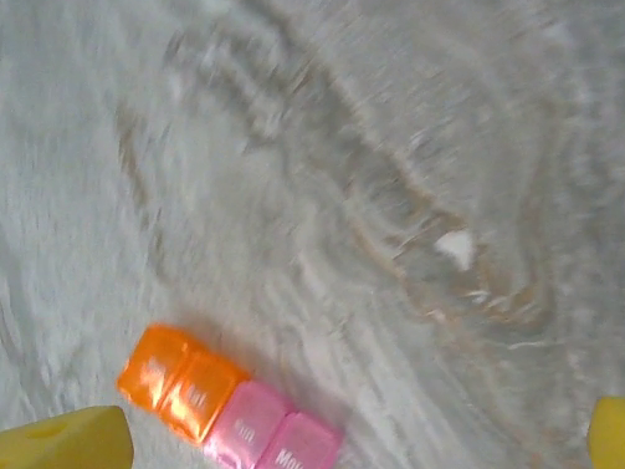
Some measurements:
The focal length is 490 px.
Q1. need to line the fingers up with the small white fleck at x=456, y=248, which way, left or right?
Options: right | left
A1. right

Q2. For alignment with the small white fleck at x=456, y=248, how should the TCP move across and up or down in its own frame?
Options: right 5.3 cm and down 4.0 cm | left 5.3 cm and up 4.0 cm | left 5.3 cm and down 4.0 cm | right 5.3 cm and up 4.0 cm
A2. right 5.3 cm and down 4.0 cm

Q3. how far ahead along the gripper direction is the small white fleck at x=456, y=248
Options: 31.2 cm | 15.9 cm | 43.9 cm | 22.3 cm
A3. 15.9 cm

